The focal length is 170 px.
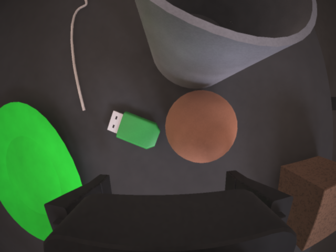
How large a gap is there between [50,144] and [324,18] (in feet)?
7.405

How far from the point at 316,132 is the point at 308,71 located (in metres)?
0.080

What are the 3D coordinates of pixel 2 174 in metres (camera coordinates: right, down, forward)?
(-0.253, 0.074, 0.158)

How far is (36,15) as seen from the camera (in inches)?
5.65

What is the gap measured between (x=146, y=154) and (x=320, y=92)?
0.765 feet

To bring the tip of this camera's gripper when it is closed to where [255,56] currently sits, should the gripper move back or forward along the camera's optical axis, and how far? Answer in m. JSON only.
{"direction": "back", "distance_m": 0.080}

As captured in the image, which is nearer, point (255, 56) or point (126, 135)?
point (255, 56)

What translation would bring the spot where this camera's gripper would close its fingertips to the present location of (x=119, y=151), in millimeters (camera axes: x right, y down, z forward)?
(-49, -26, 29)

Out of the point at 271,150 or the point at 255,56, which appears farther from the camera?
the point at 271,150

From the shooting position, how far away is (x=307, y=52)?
14.8 centimetres

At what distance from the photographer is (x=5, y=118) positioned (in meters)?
0.143

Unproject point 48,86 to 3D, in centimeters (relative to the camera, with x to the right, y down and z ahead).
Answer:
(-13.8, -4.6, 15.4)

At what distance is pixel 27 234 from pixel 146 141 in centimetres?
29.8

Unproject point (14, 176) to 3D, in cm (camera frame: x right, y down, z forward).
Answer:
(-22.4, 7.4, 16.3)

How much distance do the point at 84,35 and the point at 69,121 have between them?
0.317 ft

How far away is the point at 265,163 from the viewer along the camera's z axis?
162 mm

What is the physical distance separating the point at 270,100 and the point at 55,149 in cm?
23.5

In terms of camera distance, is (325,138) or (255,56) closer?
(255,56)

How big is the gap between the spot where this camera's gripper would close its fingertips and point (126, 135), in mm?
60

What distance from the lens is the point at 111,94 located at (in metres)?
0.155

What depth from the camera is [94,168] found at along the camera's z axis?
0.163 m

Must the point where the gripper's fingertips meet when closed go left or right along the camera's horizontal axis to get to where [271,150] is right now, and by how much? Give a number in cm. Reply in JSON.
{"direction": "right", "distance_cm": 11.5}

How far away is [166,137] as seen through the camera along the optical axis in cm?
15.9

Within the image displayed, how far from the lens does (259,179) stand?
0.164 metres

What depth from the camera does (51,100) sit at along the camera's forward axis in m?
0.156
